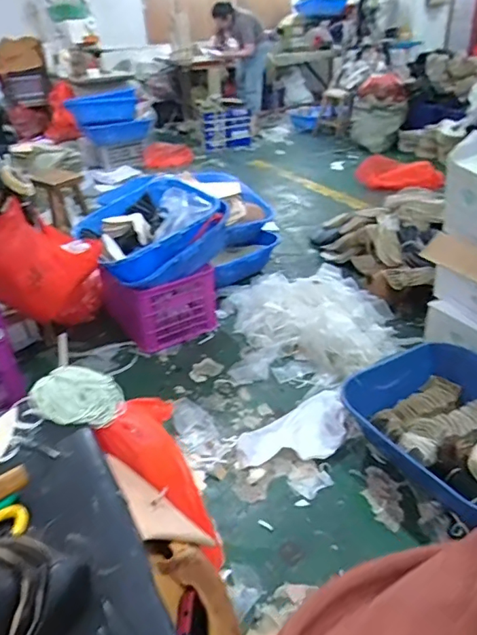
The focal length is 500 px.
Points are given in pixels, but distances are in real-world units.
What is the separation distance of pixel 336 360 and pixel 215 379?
0.468 meters

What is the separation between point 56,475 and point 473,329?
154.8cm

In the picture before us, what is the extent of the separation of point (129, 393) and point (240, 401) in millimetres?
412

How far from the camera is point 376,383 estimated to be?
5.466ft

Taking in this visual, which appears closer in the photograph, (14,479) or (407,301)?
(14,479)

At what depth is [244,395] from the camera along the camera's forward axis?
182.5 centimetres

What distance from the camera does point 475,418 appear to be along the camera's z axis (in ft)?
5.327

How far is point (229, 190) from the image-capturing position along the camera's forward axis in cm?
267.9

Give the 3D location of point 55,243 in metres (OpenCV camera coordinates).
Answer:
(-0.677, -0.275, 1.837)

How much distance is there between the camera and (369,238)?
2.540 metres

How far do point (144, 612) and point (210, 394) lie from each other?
4.591 feet

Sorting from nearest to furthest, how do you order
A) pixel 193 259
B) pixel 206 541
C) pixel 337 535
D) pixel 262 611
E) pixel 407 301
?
pixel 206 541
pixel 262 611
pixel 337 535
pixel 193 259
pixel 407 301

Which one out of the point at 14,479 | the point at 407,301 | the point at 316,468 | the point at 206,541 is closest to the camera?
the point at 14,479

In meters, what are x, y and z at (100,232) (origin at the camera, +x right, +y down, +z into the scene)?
(-0.625, -0.385, 2.247)

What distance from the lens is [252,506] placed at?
139.7cm

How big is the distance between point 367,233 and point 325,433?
1302 mm

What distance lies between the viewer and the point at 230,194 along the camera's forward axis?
268.8 centimetres

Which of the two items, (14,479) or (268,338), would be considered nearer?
(14,479)

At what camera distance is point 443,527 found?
1.312 meters

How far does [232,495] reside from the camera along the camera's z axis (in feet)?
4.713

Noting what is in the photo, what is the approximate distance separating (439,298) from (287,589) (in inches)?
44.98

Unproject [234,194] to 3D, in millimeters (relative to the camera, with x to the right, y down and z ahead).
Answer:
(-24, -664, 2678)

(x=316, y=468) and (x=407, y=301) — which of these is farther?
(x=407, y=301)
